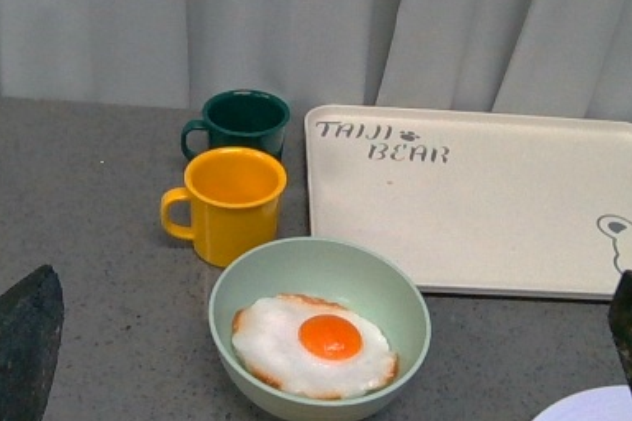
[INFO] the yellow mug horizontal side vs hand: Left.
[INFO] fingertip-to-egg bowl seen at <328, 268> distance: 36.4 cm.
[INFO] forward reach from the jaw tips to the yellow mug: 37.4 cm.
